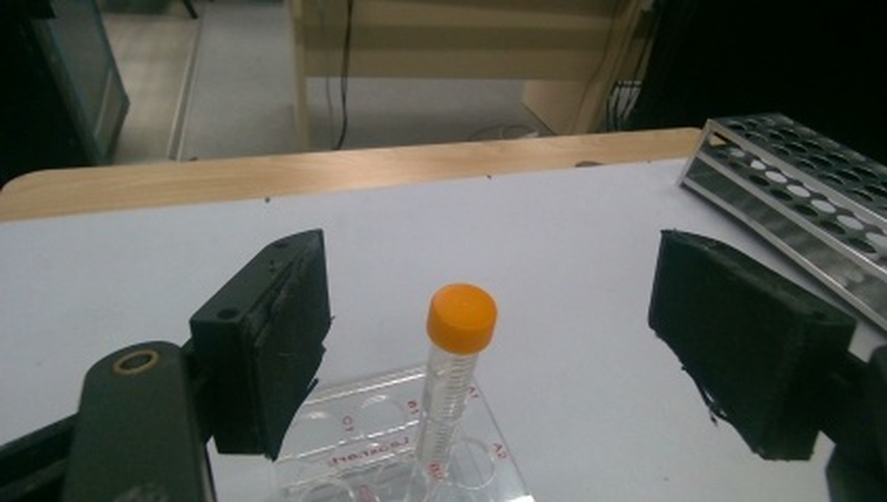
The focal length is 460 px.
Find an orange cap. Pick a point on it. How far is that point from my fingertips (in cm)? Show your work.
Where the fingertips would meet: at (483, 259), depth ~ 11.2 cm
Orange cap: at (463, 314), depth ~ 13.7 cm
Ahead = object depth - fingertip depth = 13.7 - 11.2 = 2.5 cm
Right of the fingertips ~ -0.4 cm
Down from the fingertips ~ 1.7 cm
Total distance = sqrt(ahead**2 + right**2 + down**2) = sqrt(2.5**2 + (-0.4)**2 + 1.7**2) = 3.0 cm
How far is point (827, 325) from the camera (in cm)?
6.5
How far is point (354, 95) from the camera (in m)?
2.146
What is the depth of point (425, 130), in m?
1.962
